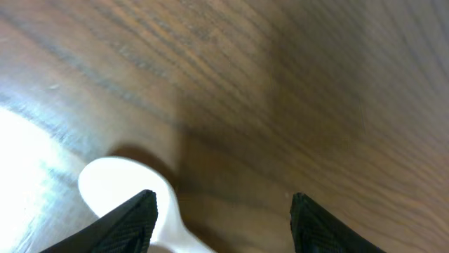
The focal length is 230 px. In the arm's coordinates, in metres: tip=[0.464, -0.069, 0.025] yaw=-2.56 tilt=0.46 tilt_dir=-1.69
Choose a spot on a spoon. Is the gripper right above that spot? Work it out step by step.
Spoon: pixel (114, 178)
Where the gripper would land: (202, 181)
Gap right in the image ≈ -0.045 m
Gap up in the image ≈ 0.007 m
Image right, in the arm's axes = (cos(yaw), sin(yaw)) = (cos(-2.56), sin(-2.56)) = (-0.836, -0.549)
Image up, in the arm's axes = (-sin(yaw), cos(yaw)) = (0.549, -0.836)
Move = gap right × image right + gap up × image up = -0.045 × (-0.836, -0.549) + 0.007 × (0.549, -0.836) = (0.041, 0.019) m
New position = tip + move = (0.464, -0.069) + (0.041, 0.019) = (0.505, -0.050) m
Length of the move = √(0.041² + 0.019²) = 0.045 m
Lined up (within 0.02 m)? 0.045 ≥ 0.02, so no
